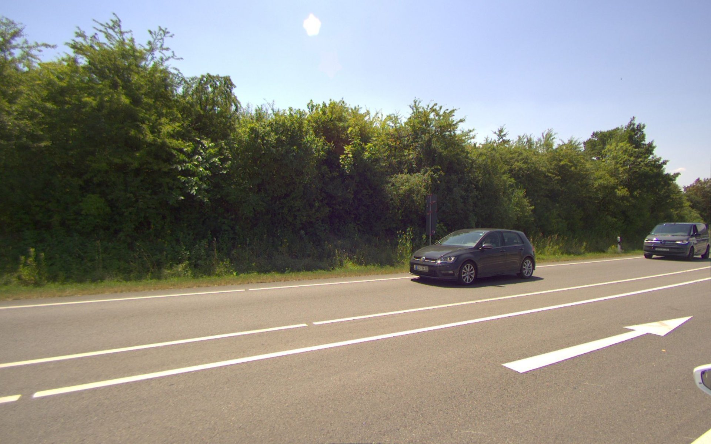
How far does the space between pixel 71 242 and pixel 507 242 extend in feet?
40.3

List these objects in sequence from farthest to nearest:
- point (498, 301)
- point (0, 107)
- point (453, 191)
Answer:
point (453, 191) > point (0, 107) > point (498, 301)

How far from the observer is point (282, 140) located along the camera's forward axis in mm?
13256

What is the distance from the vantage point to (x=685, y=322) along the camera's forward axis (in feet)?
19.2

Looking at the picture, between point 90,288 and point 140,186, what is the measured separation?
5.01 m

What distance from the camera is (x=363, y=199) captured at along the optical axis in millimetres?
16248

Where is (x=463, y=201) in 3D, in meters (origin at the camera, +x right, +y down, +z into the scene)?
(5.56, -1.16, 19.33)

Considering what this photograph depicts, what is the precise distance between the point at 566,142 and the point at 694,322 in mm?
23308

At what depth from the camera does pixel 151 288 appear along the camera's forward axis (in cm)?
801

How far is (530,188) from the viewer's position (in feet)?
79.0

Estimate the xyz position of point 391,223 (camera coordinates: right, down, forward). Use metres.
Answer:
(1.57, -0.05, 17.11)

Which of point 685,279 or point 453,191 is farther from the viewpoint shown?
point 453,191

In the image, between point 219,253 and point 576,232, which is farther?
point 576,232

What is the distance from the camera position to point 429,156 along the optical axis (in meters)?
19.2

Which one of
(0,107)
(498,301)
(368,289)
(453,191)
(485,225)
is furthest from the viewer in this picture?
(485,225)

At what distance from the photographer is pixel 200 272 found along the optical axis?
10.7 metres

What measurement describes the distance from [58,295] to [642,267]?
1725 cm

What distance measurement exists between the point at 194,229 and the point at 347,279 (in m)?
6.37

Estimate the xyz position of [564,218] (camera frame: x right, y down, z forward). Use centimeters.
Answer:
(1430, -45, 2531)

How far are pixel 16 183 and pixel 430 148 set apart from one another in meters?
16.0

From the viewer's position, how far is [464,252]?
9.84 metres

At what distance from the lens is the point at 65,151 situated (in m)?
10.9
